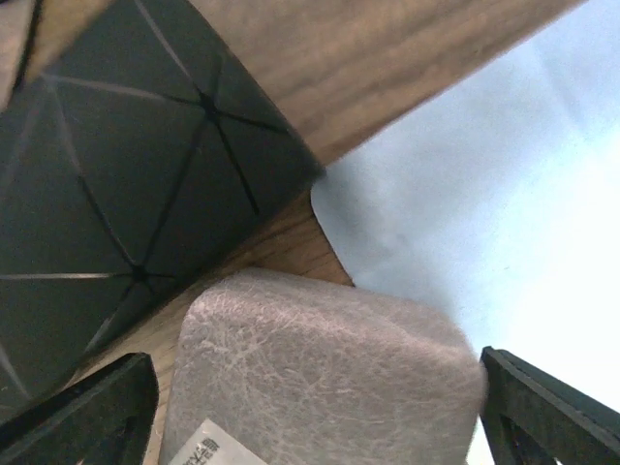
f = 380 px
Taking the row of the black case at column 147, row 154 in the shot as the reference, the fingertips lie below it.
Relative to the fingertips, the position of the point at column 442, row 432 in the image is lower.
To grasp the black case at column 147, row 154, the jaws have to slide left.
